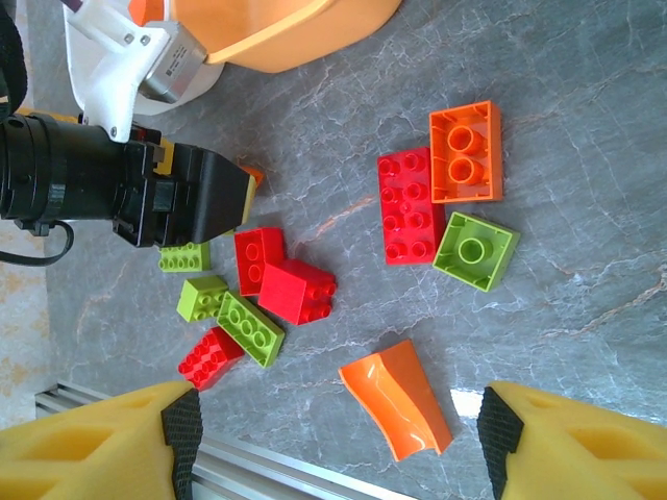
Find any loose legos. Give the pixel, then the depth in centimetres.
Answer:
(x=412, y=219), 22.5 cm
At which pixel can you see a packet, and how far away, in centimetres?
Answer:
I can't answer that: there isn't a packet in the photo.
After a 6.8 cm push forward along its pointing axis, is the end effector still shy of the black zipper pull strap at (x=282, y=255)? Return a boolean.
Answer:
The camera can't see the black zipper pull strap from here.
